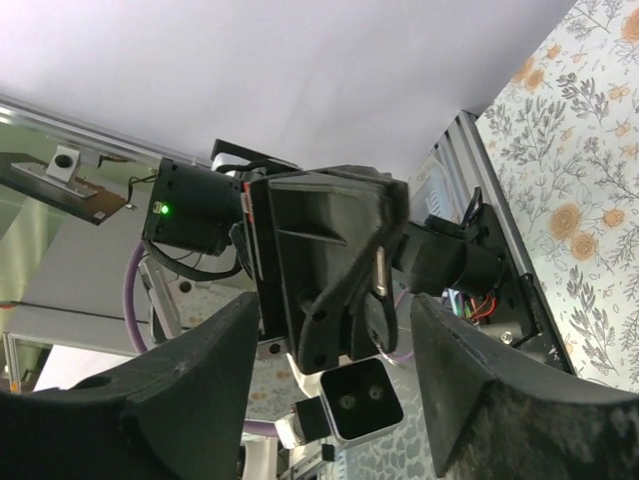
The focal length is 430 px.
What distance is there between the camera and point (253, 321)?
0.442 feet

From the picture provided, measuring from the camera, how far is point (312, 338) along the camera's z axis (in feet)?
0.681

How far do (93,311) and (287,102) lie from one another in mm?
1842

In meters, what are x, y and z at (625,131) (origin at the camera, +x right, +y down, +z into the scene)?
(0.306, -0.109, 0.416)

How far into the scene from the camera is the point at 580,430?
4.6 cm

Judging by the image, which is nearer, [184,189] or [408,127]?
[184,189]

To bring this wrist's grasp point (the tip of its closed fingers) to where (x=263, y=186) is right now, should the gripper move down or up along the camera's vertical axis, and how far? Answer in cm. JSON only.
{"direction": "up", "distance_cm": 4.5}

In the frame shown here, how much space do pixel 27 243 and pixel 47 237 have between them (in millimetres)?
178

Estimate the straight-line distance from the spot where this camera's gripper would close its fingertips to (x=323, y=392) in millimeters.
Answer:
118

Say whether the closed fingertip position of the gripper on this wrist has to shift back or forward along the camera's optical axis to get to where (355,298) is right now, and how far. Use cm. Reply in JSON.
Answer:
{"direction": "forward", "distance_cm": 4.5}

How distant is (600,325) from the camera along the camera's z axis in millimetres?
386

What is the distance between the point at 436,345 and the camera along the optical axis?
0.108 m

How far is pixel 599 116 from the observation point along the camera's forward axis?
45.0 centimetres

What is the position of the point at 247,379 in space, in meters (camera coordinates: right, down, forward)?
(-0.021, 0.041, 0.128)

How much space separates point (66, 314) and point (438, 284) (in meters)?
2.108

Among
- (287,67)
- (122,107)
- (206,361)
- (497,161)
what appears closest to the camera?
(206,361)

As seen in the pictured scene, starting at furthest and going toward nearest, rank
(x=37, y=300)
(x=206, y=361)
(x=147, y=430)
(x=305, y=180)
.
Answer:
(x=37, y=300) → (x=305, y=180) → (x=206, y=361) → (x=147, y=430)

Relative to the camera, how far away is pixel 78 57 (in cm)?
64.1

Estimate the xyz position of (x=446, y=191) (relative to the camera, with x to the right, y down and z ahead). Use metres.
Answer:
(0.204, -0.077, 0.684)

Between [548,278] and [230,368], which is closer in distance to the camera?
[230,368]

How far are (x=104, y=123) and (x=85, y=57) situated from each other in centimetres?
11.4

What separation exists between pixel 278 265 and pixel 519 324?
0.357m

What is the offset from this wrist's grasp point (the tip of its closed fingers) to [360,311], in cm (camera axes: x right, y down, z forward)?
(1.4, 1.4, 5.7)

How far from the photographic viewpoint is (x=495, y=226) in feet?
1.783

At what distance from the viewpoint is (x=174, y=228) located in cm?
27.0

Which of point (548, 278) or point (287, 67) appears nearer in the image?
point (548, 278)

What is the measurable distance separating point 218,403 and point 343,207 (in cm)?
8.8
